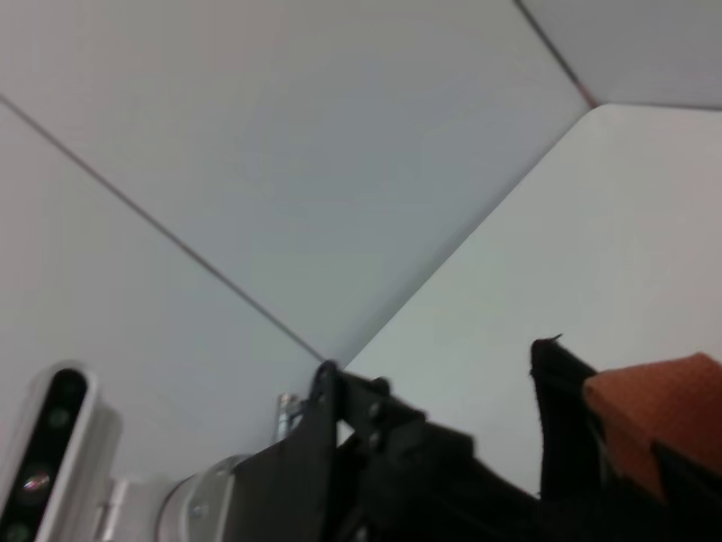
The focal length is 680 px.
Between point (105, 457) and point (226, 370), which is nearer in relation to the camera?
point (105, 457)

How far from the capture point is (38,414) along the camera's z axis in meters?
0.30

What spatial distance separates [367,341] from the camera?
73.6 cm

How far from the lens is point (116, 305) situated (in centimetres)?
63.3

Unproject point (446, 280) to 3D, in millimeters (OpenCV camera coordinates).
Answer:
(80, 8, 707)

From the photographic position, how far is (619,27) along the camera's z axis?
61.2 cm

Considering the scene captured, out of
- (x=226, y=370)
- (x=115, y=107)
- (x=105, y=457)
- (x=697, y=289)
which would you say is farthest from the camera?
(x=226, y=370)

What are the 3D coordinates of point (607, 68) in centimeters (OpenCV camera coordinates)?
(23.6, -20.2, 68.1)

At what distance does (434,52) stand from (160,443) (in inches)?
18.55

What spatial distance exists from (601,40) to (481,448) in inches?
15.67

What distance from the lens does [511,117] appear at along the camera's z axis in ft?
2.32

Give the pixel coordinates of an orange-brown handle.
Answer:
[654,412]

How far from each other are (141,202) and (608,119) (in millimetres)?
466

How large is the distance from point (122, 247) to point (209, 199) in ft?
0.29

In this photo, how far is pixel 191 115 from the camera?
60.2 cm

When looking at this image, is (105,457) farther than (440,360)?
No

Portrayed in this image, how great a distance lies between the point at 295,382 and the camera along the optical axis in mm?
722

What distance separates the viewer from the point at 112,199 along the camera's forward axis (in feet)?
1.98
